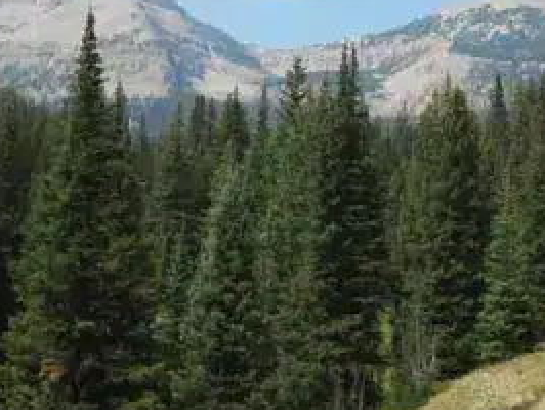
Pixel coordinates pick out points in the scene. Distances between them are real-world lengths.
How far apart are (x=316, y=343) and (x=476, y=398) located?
13.1 metres

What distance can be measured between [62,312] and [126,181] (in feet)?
18.4

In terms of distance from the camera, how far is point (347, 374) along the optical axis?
132 feet

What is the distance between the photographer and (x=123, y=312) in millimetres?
30035

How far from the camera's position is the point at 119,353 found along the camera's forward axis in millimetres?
29281

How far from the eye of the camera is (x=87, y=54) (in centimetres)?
3175

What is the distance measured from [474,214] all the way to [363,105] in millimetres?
16057

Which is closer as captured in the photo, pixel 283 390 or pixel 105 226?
pixel 105 226

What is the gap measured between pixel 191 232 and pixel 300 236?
37.4 meters

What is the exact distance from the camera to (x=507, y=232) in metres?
56.0

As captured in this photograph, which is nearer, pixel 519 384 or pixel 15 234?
pixel 519 384

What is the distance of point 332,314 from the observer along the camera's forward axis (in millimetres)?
39337

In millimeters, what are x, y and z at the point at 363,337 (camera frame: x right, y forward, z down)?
(3696, 39041, 5363)

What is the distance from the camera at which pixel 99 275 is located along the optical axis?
29.6 m

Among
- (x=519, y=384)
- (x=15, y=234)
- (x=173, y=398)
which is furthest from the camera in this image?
(x=15, y=234)

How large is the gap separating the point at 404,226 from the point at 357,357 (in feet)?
107

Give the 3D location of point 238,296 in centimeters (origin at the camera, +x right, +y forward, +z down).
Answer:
(-130, 3486, 335)

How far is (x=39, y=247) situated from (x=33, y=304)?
204 cm

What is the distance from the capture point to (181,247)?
201ft

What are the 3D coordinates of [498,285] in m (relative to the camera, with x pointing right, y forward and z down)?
(12.97, 54.86, 4.54)

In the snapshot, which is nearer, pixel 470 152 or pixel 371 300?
pixel 371 300

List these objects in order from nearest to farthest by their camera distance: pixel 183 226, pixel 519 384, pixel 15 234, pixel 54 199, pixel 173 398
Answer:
pixel 54 199 < pixel 173 398 < pixel 519 384 < pixel 15 234 < pixel 183 226

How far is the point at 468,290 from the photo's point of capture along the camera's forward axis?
5876 cm
